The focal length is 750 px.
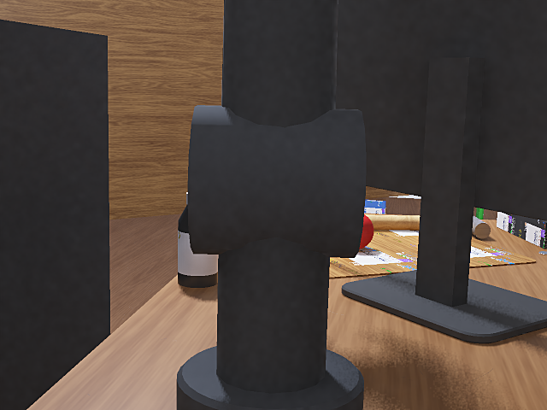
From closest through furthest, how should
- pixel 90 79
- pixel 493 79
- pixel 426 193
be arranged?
pixel 493 79 < pixel 426 193 < pixel 90 79

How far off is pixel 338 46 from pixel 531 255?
17.26 inches

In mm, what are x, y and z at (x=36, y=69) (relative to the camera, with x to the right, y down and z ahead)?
(-378, -216, 1196)

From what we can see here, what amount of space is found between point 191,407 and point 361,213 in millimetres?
182

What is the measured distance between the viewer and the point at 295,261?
1.690 ft

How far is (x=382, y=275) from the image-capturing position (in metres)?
0.989

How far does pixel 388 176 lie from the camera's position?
3.039 ft

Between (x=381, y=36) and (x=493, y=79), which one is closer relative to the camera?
(x=493, y=79)

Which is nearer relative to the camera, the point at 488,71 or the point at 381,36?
the point at 488,71

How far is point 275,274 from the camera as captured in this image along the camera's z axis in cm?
51.3

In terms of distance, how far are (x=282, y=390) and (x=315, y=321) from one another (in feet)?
0.177

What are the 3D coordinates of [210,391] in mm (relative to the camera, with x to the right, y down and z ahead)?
(-44, 131, 528)

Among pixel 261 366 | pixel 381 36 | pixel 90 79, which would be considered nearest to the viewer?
pixel 261 366

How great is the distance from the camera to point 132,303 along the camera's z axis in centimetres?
287.1

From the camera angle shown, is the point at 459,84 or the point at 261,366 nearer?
the point at 261,366

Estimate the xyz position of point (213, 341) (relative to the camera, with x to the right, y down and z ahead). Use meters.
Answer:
(-0.058, 0.132, 0.728)

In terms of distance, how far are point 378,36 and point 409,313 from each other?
1.134 feet

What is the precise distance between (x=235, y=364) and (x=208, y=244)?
0.295 feet

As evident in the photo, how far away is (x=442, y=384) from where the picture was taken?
63.9 centimetres

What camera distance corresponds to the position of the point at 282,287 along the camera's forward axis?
51.6 centimetres

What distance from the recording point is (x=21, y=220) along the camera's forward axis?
1.176 meters

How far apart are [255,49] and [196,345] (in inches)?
12.72

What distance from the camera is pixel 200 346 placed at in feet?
2.340
